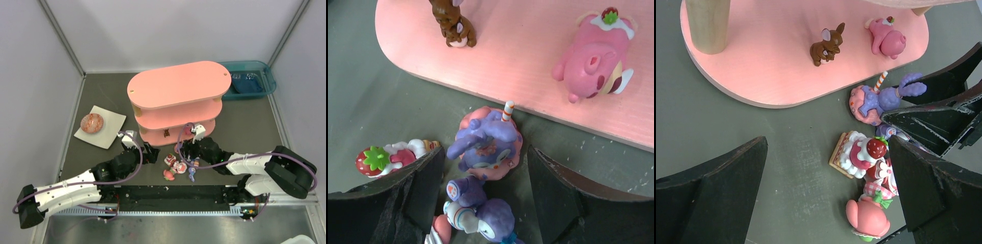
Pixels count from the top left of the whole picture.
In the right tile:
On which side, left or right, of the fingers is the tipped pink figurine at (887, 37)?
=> Right
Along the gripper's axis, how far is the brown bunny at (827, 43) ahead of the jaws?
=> Approx. 125 millimetres
